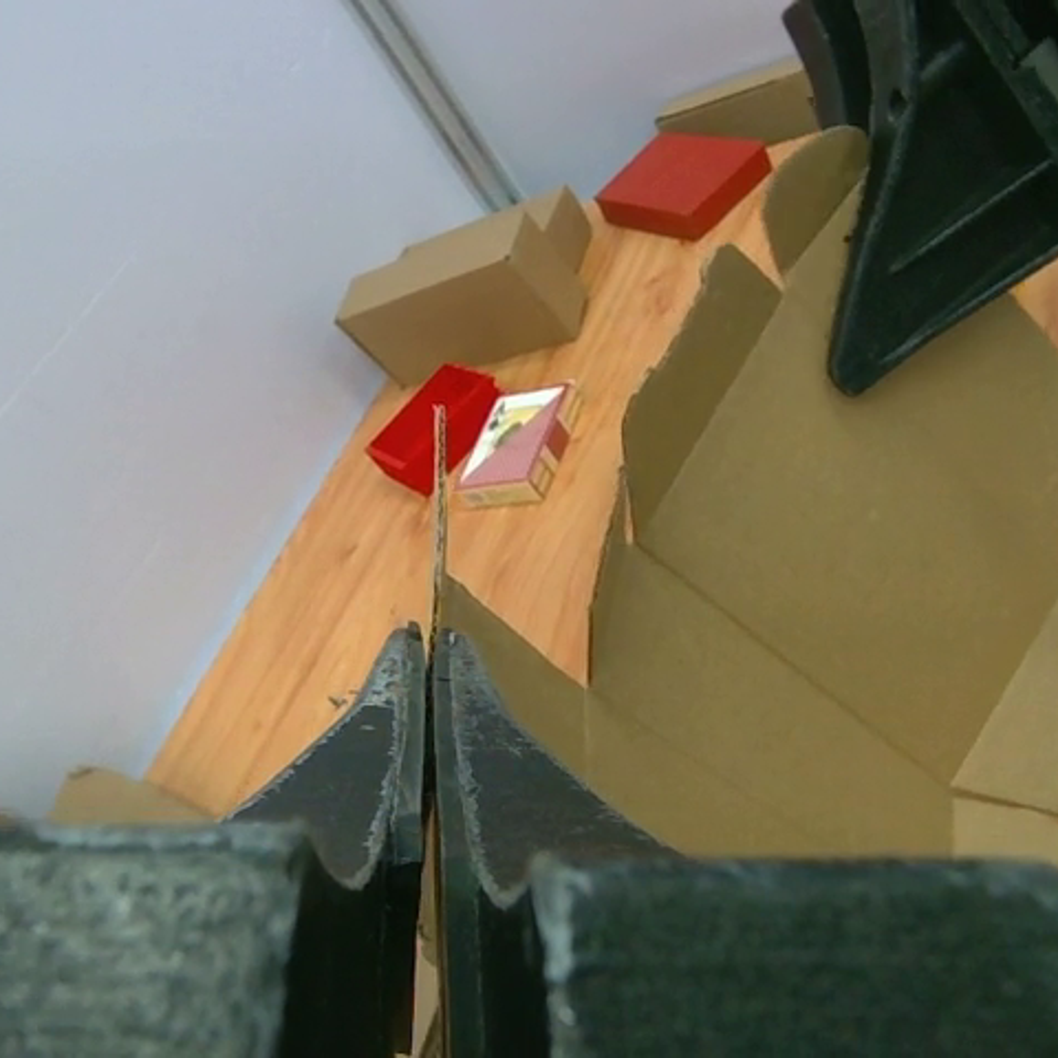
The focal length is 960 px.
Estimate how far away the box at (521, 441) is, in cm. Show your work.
True size ≈ 9.1 cm
Opposite edges: (495, 505), (544, 389)
Apparent size = √((544 - 495)² + (505 - 389)²) = 126 px
Depth = focal length · true size / apparent size = 960 · 9.1 / 126 = 69.3 cm
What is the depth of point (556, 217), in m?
0.766
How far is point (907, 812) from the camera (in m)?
0.306
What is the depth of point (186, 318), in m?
0.748
